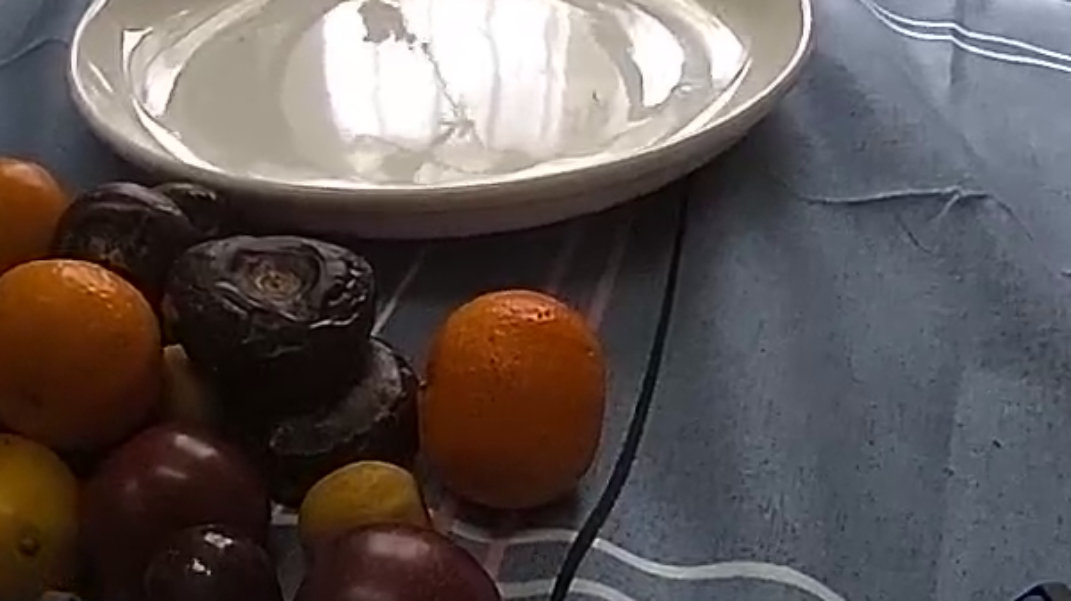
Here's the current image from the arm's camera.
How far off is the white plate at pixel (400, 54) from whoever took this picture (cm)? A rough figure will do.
39 cm
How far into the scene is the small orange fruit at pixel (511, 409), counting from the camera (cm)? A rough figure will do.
22 cm
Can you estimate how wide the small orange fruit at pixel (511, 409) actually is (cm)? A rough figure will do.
4 cm
